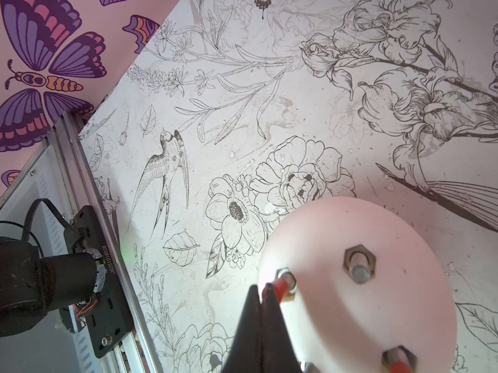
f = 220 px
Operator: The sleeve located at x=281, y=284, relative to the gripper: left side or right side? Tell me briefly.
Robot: Compared with the jaws, the sleeve located at x=281, y=284 is off to the right.
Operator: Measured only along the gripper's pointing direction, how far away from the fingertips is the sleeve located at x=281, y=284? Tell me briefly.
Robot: The gripper's remaining advance to be level with the sleeve located at x=281, y=284 is 1.5 cm.
